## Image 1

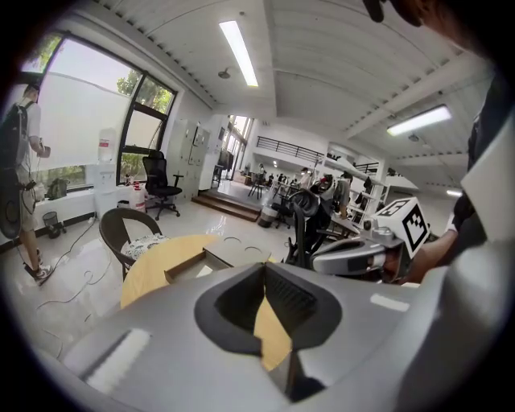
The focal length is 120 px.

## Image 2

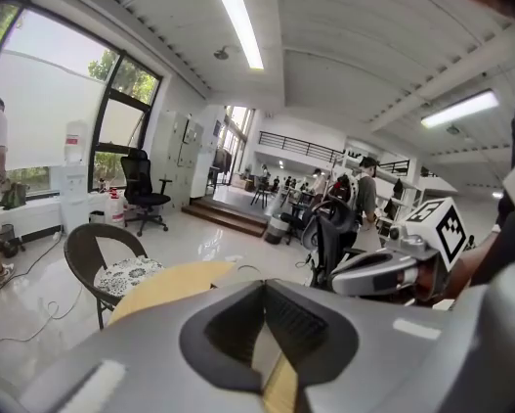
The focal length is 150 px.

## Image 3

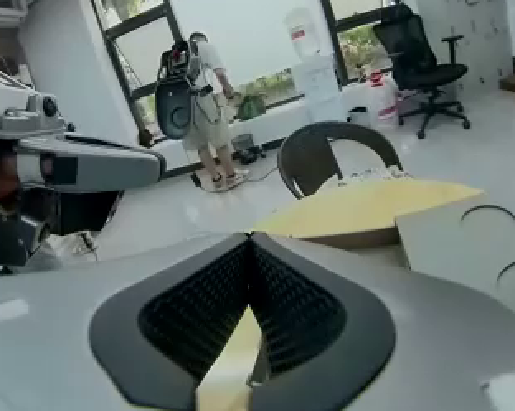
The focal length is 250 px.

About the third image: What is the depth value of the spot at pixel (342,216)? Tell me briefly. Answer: Depth: 0.50 m.
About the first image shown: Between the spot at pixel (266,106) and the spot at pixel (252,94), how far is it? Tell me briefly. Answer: Best guess: 0.52 m.
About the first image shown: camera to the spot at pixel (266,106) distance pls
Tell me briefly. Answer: I'd estimate 2.65 m.
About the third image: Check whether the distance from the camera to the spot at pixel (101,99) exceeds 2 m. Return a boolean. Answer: true
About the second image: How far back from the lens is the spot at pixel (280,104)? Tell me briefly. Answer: Around 2.85 m.
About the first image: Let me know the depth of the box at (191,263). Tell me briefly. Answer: 0.38 m or so.
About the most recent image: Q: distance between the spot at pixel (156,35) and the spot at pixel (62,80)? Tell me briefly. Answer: Straight line: 1.30 m.
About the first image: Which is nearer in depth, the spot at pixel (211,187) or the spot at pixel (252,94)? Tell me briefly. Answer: The spot at pixel (252,94) is closer.
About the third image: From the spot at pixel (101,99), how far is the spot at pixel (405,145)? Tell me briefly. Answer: Roughly 3.14 m in a straight line.
